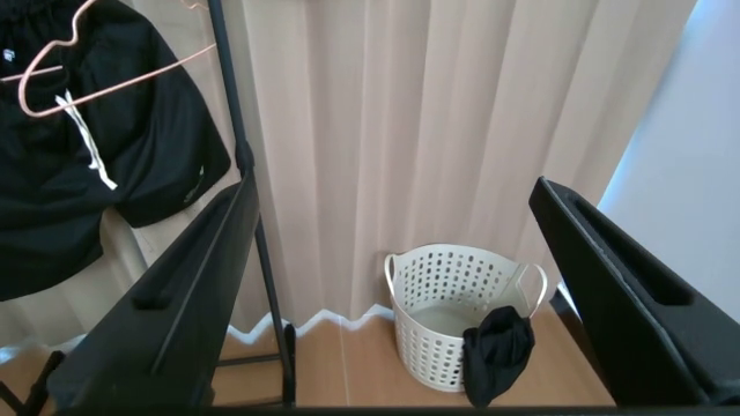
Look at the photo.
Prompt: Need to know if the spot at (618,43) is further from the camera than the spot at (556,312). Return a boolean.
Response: False

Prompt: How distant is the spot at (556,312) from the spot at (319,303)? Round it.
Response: 1.0 metres

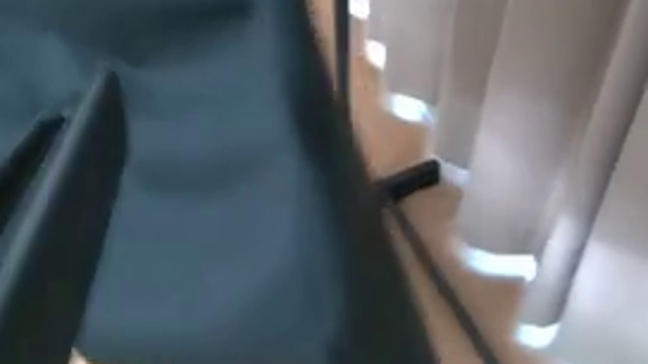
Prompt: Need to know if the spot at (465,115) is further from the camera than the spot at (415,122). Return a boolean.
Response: False

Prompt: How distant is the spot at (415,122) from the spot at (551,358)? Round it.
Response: 0.6 metres

